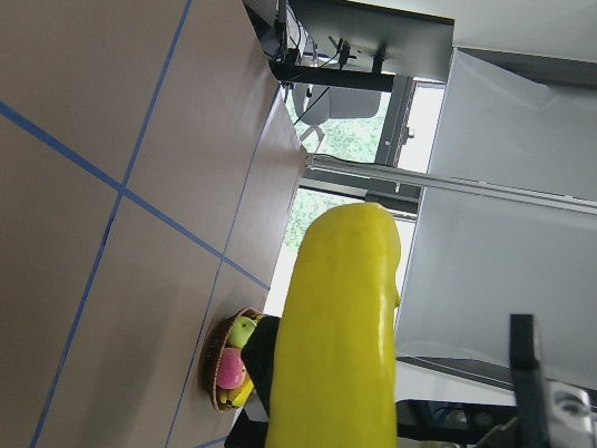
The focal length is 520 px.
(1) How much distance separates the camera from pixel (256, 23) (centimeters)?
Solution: Around 111.6 cm.
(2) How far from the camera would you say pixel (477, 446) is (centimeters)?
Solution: Maybe 16.7 cm.
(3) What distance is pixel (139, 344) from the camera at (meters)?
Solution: 0.784 m or so.
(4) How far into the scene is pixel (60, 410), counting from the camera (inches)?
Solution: Around 24.6 in.
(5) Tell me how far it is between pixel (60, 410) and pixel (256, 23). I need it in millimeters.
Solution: They're about 846 mm apart.
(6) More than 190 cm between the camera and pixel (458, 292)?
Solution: yes
